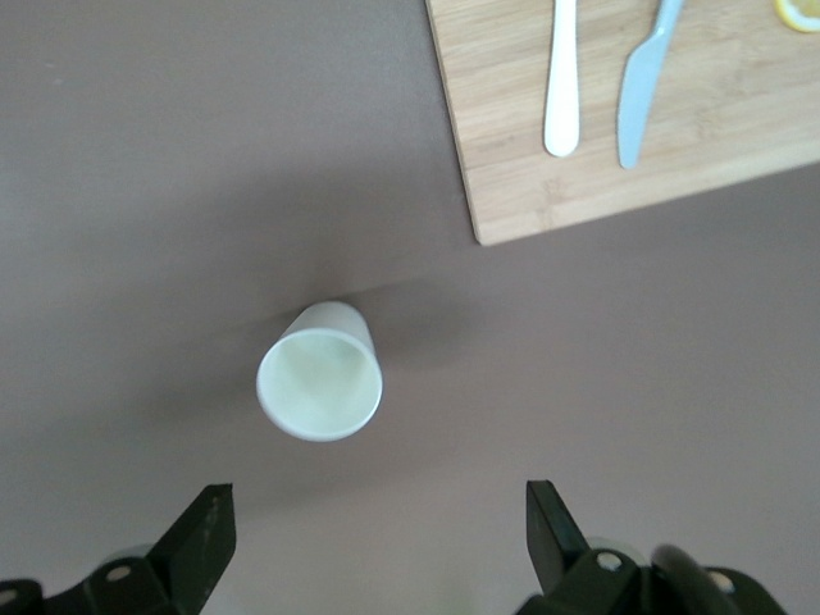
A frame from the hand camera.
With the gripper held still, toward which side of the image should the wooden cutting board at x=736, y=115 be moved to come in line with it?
left
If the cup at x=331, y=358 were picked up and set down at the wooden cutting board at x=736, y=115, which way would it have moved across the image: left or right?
right
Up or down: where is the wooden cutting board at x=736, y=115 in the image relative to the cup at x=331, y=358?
up
